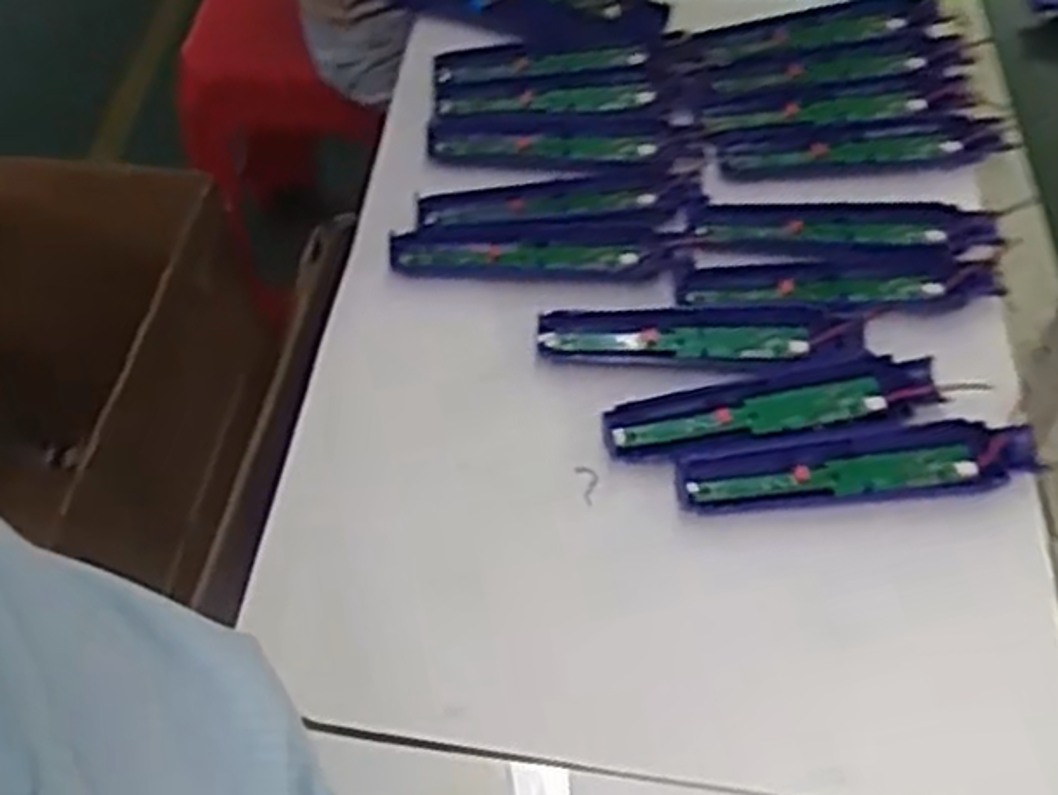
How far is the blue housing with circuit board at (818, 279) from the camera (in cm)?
65.4
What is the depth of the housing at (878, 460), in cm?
58.0
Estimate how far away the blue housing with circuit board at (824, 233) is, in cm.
67.9
